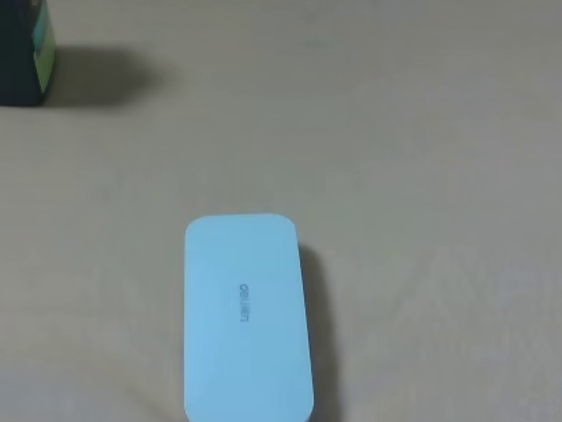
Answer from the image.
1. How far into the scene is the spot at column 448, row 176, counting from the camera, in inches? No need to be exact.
Approximately 19 inches.
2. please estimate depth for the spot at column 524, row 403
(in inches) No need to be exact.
Approximately 15 inches.
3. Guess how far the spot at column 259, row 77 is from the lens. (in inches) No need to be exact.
Approximately 22 inches.
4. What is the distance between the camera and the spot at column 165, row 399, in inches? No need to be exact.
Approximately 15 inches.
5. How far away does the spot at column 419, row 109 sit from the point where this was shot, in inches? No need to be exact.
Approximately 21 inches.
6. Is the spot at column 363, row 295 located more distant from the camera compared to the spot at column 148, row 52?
No.
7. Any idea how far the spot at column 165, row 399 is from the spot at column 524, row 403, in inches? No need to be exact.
Approximately 7 inches.
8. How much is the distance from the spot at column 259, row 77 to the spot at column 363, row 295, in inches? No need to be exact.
Approximately 7 inches.
